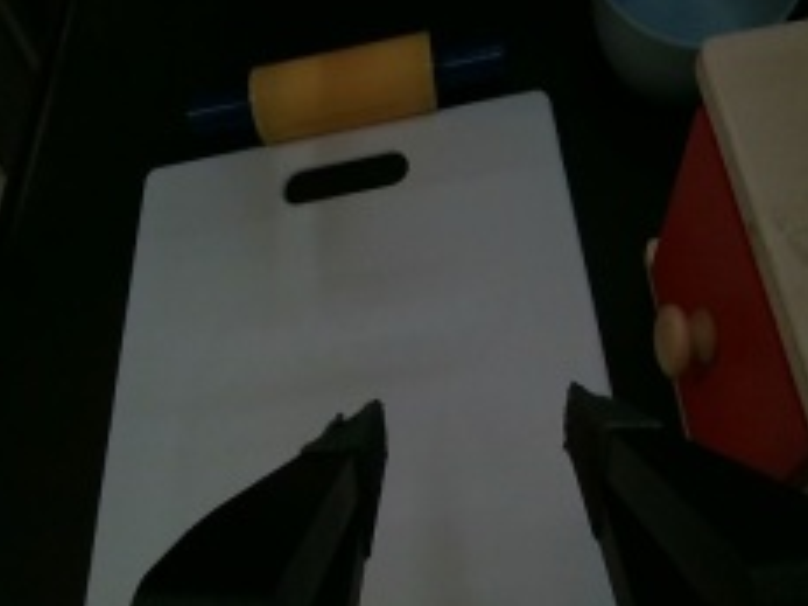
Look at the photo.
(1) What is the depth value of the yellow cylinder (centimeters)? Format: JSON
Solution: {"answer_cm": 32.5}
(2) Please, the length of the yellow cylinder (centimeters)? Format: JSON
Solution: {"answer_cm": 11.0}
